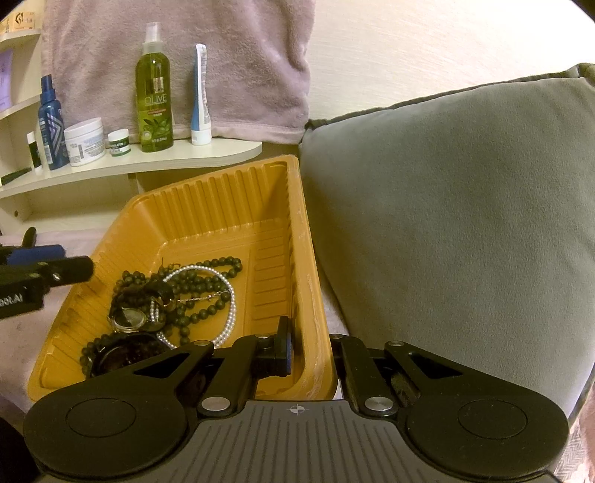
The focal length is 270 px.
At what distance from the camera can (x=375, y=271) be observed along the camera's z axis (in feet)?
0.678

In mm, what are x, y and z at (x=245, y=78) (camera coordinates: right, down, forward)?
(-67, -227, 305)

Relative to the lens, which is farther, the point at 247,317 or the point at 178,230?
the point at 178,230

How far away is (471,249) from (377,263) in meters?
0.073

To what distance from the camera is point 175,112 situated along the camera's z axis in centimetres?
31.5

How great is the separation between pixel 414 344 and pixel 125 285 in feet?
0.786

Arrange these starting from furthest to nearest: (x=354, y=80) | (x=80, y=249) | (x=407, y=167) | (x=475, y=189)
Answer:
(x=354, y=80), (x=80, y=249), (x=407, y=167), (x=475, y=189)

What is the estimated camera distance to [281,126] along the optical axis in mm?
351

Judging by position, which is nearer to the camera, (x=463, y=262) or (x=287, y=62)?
(x=463, y=262)

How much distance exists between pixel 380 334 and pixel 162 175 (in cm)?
30.9

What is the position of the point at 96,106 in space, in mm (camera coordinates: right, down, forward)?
(-287, -213, 281)

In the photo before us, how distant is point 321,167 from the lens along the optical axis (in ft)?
0.900

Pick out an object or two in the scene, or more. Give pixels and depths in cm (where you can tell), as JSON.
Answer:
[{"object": "grey cushion", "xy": [446, 223], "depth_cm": 16.3}, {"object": "white pearl strand", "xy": [232, 308]}, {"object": "orange ribbed plastic tray", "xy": [222, 200], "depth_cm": 29.7}, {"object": "round-faced watch", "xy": [128, 319], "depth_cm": 18.7}, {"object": "dark green bead necklace", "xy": [208, 301]}]

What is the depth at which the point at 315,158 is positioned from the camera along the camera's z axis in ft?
0.954

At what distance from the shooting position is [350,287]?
0.232 m

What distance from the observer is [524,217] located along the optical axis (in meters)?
0.124

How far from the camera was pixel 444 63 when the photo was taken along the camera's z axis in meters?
0.337
